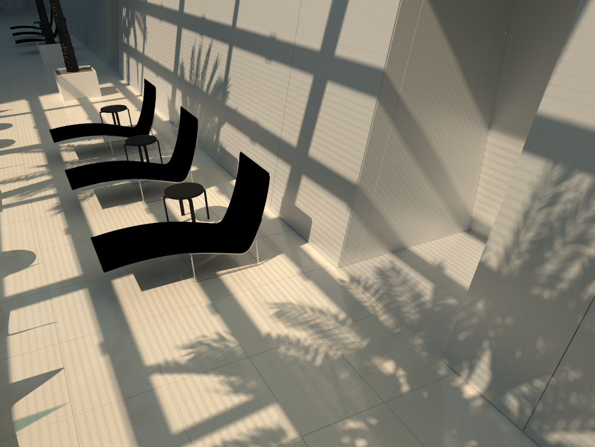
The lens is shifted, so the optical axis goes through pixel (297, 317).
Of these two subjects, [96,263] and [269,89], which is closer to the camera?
[96,263]

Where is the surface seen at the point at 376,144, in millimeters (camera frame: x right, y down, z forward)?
(871, -1913, 5603)

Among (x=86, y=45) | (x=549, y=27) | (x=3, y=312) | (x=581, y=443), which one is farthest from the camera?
(x=86, y=45)

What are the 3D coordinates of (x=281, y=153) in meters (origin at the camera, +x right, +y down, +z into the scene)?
(-0.23, -2.35, 7.27)

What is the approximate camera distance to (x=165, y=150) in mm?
10168

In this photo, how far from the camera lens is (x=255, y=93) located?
7.80m

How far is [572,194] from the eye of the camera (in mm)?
3572

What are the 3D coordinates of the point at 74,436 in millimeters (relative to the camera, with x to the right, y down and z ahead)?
(-1855, 988, 4216)

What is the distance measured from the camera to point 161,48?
11.9 meters

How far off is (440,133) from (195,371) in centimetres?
391

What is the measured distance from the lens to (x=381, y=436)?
4.14 metres

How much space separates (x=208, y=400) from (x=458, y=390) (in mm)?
2234

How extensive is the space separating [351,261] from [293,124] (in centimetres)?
212

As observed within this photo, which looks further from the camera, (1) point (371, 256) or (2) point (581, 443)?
(1) point (371, 256)

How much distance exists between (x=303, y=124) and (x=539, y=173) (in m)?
3.68

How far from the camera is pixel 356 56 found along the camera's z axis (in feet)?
18.2

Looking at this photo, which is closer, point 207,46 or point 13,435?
point 13,435

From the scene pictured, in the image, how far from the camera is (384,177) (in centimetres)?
590

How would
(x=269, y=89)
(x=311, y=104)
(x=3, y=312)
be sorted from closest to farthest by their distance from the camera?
1. (x=3, y=312)
2. (x=311, y=104)
3. (x=269, y=89)

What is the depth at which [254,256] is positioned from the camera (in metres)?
6.60

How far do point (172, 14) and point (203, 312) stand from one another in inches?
338

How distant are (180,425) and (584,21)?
4188mm

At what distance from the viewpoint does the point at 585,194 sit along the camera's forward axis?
11.4 feet
